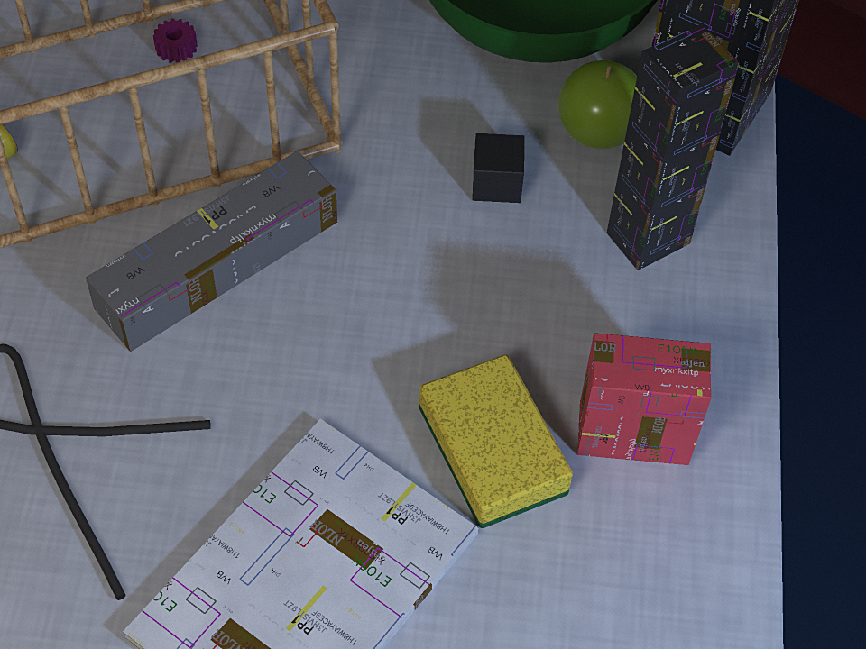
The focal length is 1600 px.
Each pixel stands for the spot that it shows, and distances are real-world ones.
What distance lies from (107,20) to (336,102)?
21.9 cm

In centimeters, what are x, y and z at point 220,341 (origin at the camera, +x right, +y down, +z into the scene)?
(-14.3, 1.1, 107.1)

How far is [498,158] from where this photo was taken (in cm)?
111.9

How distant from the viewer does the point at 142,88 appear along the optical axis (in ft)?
3.908

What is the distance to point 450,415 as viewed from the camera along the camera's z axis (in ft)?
3.318

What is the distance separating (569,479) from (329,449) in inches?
6.05

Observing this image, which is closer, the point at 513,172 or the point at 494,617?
the point at 494,617

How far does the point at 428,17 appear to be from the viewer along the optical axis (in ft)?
4.063

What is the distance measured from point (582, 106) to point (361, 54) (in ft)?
0.622

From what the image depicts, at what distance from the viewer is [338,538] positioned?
98.3cm

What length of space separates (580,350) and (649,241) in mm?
89

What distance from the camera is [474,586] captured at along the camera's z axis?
978 millimetres

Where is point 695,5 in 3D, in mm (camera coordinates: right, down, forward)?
(177, -215, 1077)

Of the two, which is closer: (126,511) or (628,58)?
(126,511)

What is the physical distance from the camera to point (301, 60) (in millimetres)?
1198

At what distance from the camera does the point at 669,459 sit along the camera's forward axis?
1022mm

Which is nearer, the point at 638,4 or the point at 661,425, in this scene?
the point at 661,425
